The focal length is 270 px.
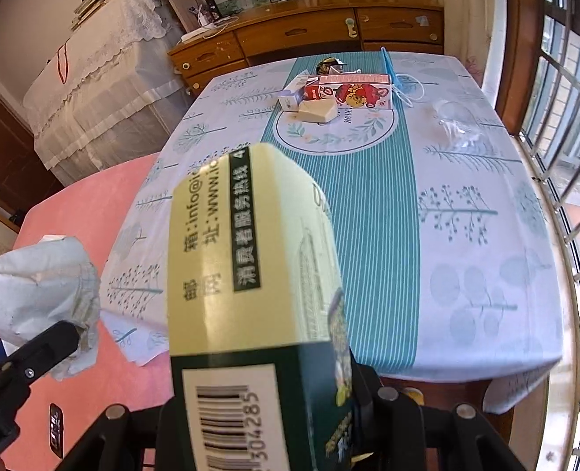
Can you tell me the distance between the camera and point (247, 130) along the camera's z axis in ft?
1.458

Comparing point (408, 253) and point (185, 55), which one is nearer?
point (408, 253)

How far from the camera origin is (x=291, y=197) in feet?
0.190

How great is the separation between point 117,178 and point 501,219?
1.018 m

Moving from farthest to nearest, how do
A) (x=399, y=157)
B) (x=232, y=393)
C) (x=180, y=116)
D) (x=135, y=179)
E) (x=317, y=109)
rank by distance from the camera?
1. (x=180, y=116)
2. (x=135, y=179)
3. (x=317, y=109)
4. (x=399, y=157)
5. (x=232, y=393)

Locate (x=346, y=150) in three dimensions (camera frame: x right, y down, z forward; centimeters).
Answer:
(7.6, -11.8, 35.4)

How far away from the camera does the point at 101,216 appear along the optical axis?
2.305ft

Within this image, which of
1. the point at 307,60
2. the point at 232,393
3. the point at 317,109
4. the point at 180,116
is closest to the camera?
the point at 232,393

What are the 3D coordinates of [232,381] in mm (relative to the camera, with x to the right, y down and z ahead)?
(-11, 27, 44)

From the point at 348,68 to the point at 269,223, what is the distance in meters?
0.583

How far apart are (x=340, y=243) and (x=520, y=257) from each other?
0.691 ft

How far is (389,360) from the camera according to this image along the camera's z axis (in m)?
0.212

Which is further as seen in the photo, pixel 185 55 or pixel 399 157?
pixel 185 55

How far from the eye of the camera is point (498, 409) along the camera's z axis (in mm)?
260

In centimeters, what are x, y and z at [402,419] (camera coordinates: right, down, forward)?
(3.2, 5.0, 5.8)

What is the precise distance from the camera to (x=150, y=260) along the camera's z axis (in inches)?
13.77

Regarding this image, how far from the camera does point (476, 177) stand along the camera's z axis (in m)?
0.280

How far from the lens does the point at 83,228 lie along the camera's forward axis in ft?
2.335

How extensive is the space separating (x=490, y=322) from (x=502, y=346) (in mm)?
28

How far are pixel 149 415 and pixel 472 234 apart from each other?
312 millimetres

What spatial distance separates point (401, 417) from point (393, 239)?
22.9cm

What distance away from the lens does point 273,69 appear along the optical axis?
57.4 cm

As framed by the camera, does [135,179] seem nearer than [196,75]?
Yes
